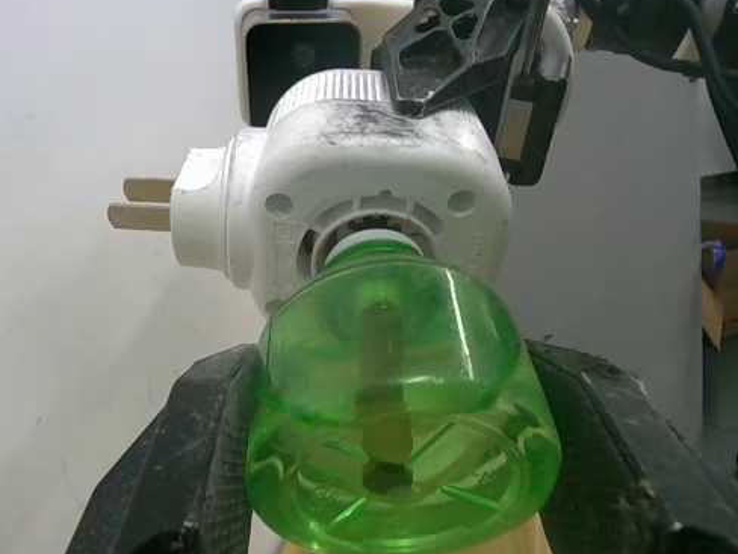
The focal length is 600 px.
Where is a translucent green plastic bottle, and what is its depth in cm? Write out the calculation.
Location: (404, 444)
Opposite edges: (259, 387), (551, 420)
Size in pixels = sqrt((551 - 259)**2 + (420 - 387)**2) = 294 px
Actual size ~ 3.9 cm
Distance from the camera = focal length * actual size / size in pixels = 600 * 3.9 / 294 = 8.0 cm
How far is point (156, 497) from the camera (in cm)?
6.1
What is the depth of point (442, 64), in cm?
12.2
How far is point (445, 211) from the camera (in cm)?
11.3
